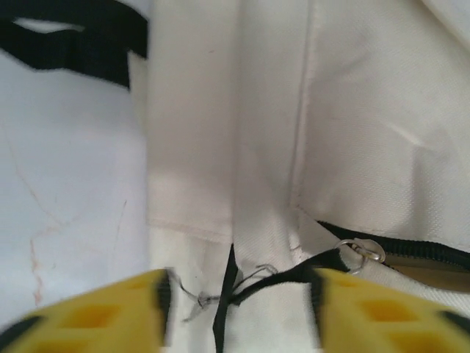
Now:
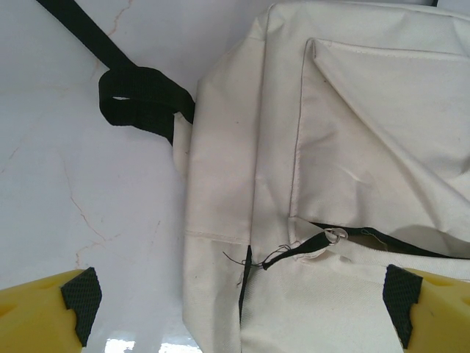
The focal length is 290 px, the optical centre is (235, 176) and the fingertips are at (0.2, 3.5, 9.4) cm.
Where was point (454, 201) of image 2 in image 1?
out of view
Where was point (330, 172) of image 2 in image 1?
[360, 132]
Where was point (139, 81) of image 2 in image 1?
out of view
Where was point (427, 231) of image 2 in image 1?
out of view
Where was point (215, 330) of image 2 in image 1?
out of view
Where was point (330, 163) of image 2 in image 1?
[362, 115]
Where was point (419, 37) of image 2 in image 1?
out of view
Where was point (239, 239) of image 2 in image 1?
[219, 235]
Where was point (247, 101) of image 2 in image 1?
[224, 12]
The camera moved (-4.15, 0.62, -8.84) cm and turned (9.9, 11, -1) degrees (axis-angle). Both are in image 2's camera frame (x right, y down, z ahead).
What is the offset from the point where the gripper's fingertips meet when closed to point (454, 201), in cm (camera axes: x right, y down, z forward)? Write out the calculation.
Match in image 1: out of view, so can't triangulate
Depth by eye ≈ 21.2 cm
Right of the camera ≈ 16.3 cm
Down from the camera ≈ 1.9 cm
Offset = (right, down, depth) − fingertips = (16.3, 1.9, 21.2) − (0.2, 3.5, 9.4) = (16.1, -1.6, 11.8) cm
Between the fingers? no
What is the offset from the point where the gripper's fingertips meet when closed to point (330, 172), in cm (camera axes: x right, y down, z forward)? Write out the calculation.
Match in image 1: (360, 132)
Lens distortion: small
Corrected for the turn = (360, 132) rotated by (-9.9, -11, 1) degrees = (298, 185)
Shift in x = 298 − 330 = -32 px
Pixels from centre = 298 − 235 = 63 px
Depth = (focal length × move right − pixels from centre × move ahead) ÷ shift = (290 × (-4.15) − 63 × (-8.84)) ÷ (-32) = (-1203.5 − (-556.92)) ÷ (-32) = -646.58 ÷ (-32) = 20.2 cm
Right of the camera = (x − centre x) × depth ÷ focal length = (330 − 235) × 20.2 ÷ 290 = 6.6 cm
Down from the camera = (y − centre y) × depth ÷ focal length = (172 − 176) × 20.2 ÷ 290 = -0.3 cm
Offset = (right, down, depth) − fingertips = (6.6, -0.3, 20.2) − (0.2, 3.5, 9.4) = (6.4, -3.8, 10.8) cm
Between the fingers? no
